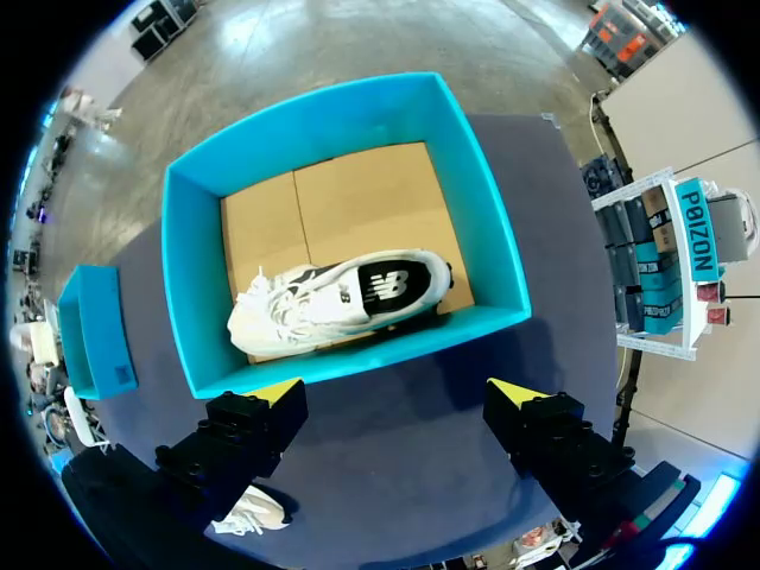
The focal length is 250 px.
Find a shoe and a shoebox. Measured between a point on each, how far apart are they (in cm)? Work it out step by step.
Shoe: pixel (291, 314), depth ≈ 24.5 cm
Shoebox: pixel (325, 125), depth ≈ 26.1 cm
Difference in the image plane ≈ 23.9 cm
Depth difference = 26.1 - 24.5 = 1.6 cm
Straight-line distance = √(difference in the image plane² + depth difference²) = √(23.9² + 1.6²) = 24.0 cm
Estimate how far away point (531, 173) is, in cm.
36.0
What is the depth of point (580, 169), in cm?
103.0
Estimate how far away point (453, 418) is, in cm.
34.7
